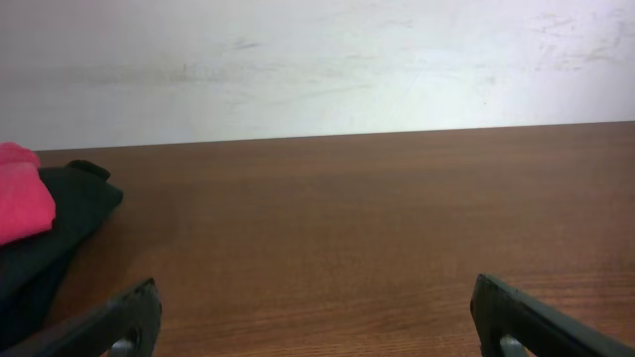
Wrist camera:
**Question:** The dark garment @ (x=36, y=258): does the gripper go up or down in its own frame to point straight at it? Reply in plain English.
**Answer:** For pointing at the dark garment @ (x=36, y=258), the required vertical shift in the gripper's frame is down.

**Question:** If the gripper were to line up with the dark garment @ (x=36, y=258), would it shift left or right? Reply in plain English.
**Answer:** With the gripper as reference, the dark garment @ (x=36, y=258) sits to the left.

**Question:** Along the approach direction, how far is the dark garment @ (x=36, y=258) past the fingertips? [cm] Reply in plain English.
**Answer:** Counting only the direction the gripper points, the dark garment @ (x=36, y=258) is ahead of the jaw tips by 13.2 centimeters.

